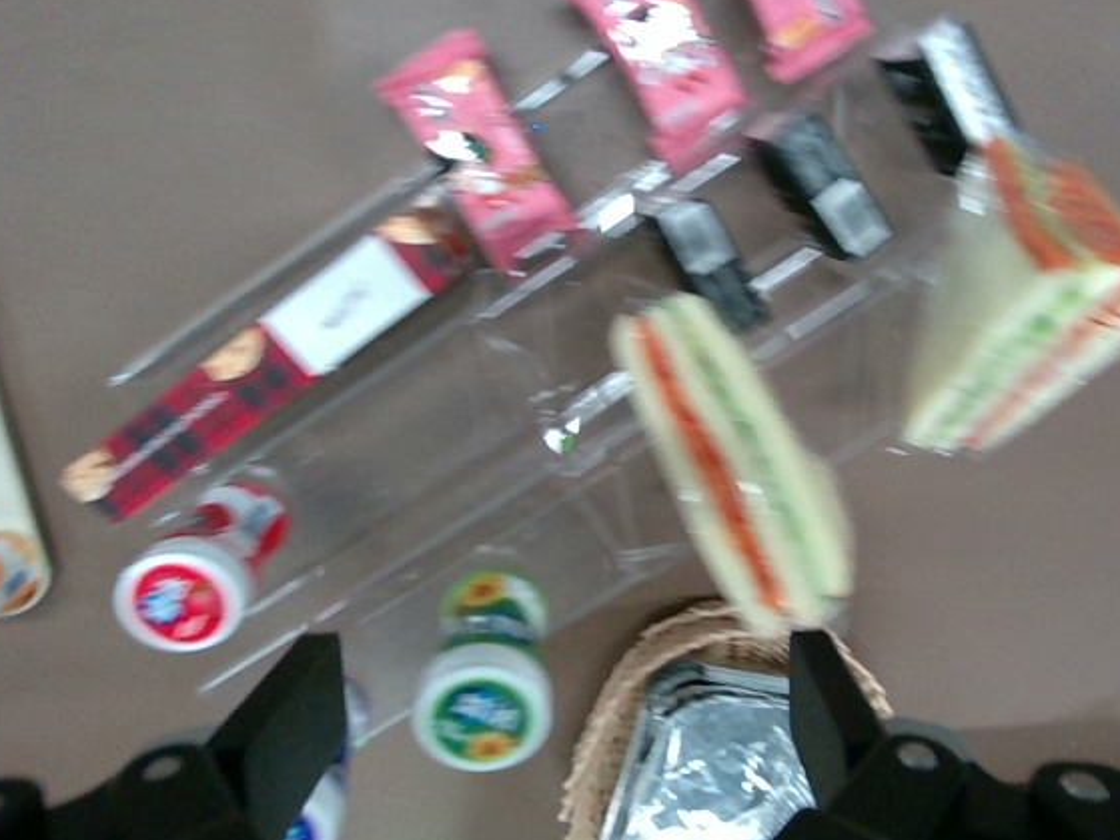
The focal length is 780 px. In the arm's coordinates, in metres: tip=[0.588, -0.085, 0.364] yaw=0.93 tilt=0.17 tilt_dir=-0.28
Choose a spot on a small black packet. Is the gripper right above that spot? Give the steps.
Small black packet: pixel (810, 171)
Where the gripper would land: (575, 299)
Offset right in the picture: about 0.112 m
Offset up in the picture: about 0.082 m
Picture right, in the arm's axes = (cos(yaw), sin(yaw)) = (cos(0.93), sin(0.93)) = (0.598, 0.802)
Picture up, in the arm's axes = (-sin(yaw), cos(yaw)) = (-0.802, 0.598)
Move = offset right * picture right + offset up * picture up = 0.112 * (0.598, 0.802) + 0.082 * (-0.802, 0.598) = (0.001, 0.139) m
New position = tip + move = (0.588, -0.085) + (0.001, 0.139) = (0.589, 0.054) m
Length of the move = sqrt(0.001^2 + 0.139^2) = 0.139 m
Lined up (within 0.02 m)? 0.139 >= 0.02, so no
